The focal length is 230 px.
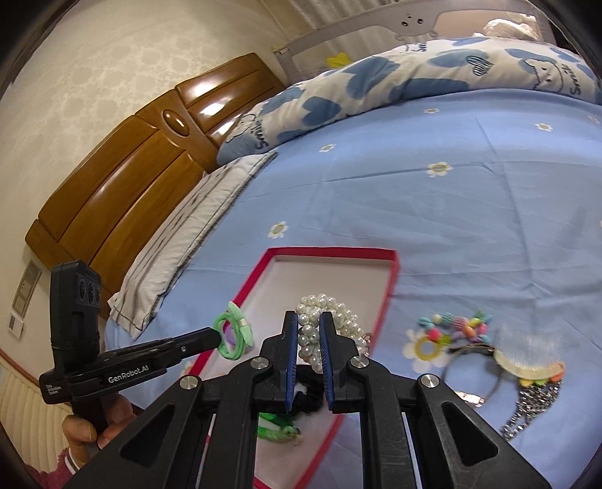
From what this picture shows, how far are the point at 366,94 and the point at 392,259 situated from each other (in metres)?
0.658

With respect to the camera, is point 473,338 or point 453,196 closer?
point 473,338

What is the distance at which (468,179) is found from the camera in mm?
279

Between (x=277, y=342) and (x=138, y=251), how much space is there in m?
0.969

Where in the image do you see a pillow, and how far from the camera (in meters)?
(188, 222), 0.613 meters

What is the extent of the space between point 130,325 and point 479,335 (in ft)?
2.366

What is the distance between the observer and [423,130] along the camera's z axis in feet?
1.403

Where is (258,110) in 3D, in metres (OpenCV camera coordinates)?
(-0.216, -0.669, 0.880)

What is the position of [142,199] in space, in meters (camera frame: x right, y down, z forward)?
(-0.692, -0.251, 0.783)

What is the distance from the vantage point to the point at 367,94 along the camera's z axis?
0.612 metres

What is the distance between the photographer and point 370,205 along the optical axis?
35.9 centimetres

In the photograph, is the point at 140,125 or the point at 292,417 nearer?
the point at 292,417

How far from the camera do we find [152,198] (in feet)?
2.672

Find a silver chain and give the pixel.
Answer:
(531, 406)

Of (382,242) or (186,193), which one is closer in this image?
(382,242)

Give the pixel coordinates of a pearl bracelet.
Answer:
[312,315]

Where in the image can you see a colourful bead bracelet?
(455, 324)

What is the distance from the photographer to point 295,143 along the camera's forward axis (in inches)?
30.15

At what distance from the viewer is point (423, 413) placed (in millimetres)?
52

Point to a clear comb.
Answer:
(527, 350)

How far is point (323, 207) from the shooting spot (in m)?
0.420

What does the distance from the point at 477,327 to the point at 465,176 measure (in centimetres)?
24.6
